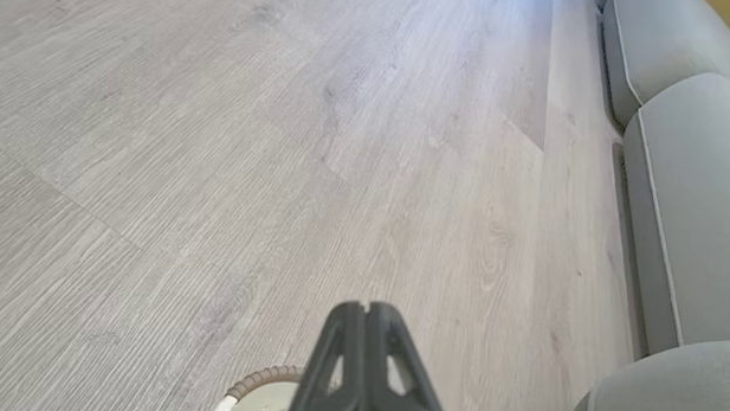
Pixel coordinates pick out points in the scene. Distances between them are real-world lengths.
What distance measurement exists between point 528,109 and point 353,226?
86.4 cm

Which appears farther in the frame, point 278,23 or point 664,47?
point 664,47

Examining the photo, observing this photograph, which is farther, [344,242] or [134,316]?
[344,242]

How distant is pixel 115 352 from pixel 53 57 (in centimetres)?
36.3

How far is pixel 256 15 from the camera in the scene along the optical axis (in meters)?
0.981

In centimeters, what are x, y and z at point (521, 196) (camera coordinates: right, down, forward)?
(32.7, -2.0, 121.4)

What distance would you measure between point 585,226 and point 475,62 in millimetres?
496

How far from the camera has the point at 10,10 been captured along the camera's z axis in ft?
2.226

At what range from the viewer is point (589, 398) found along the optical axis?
2.436 feet

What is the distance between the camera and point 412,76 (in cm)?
121.4

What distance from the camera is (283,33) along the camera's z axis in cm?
100.3

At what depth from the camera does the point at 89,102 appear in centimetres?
67.1

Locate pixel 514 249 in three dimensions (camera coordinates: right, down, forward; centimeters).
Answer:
(27.6, 8.2, 107.0)

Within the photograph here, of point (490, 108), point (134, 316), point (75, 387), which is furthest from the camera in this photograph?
point (490, 108)

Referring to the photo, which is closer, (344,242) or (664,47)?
(344,242)

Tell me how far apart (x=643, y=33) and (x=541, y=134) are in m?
0.919

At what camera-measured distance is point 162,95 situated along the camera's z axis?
74.7 centimetres

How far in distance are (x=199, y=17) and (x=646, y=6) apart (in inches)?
77.12

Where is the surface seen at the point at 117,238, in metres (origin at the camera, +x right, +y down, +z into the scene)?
(-0.254, 0.034, 0.594)

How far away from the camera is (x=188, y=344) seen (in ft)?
1.881

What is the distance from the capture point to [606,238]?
1.369 metres

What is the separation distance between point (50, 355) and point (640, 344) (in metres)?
1.096

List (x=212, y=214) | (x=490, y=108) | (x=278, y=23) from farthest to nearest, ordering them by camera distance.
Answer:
(x=490, y=108) > (x=278, y=23) > (x=212, y=214)
